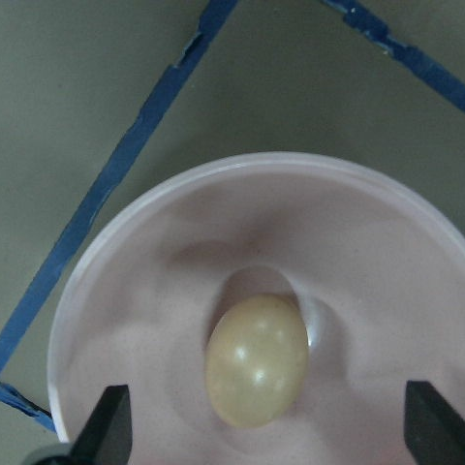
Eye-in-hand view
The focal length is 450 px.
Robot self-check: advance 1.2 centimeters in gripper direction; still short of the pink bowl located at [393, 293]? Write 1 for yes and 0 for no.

1

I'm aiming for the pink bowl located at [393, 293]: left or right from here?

right

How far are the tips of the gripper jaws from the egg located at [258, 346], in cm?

2.3

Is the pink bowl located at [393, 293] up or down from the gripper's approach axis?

up

